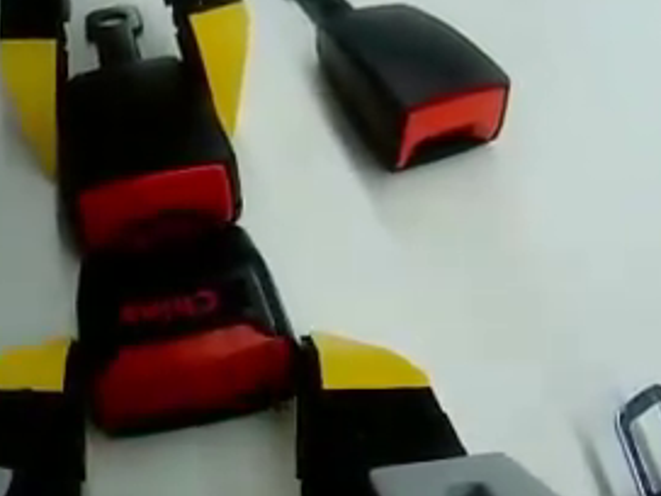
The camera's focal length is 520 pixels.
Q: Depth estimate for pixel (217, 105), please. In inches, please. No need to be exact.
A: 7 inches
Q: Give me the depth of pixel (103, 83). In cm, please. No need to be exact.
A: 15 centimeters
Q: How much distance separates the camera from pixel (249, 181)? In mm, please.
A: 168 millimeters
